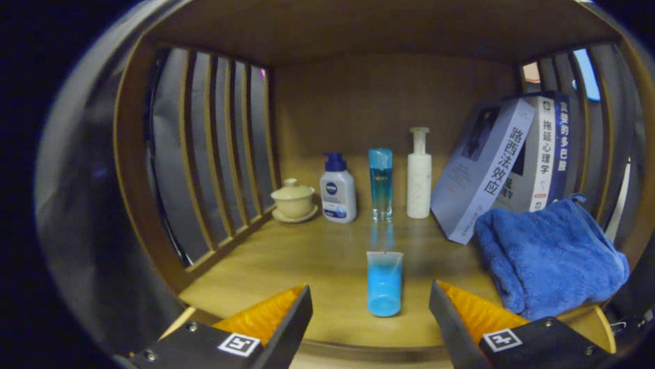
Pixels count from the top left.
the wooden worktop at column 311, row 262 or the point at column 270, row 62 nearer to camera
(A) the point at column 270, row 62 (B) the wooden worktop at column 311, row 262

(B)

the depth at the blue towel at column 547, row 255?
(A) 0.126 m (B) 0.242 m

(A)

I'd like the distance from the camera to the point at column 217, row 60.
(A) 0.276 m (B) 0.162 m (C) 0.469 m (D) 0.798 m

(A)

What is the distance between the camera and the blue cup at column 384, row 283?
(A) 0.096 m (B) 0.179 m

(B)

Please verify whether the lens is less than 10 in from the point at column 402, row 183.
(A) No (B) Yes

(A)

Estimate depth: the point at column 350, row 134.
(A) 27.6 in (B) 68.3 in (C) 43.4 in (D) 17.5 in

(D)

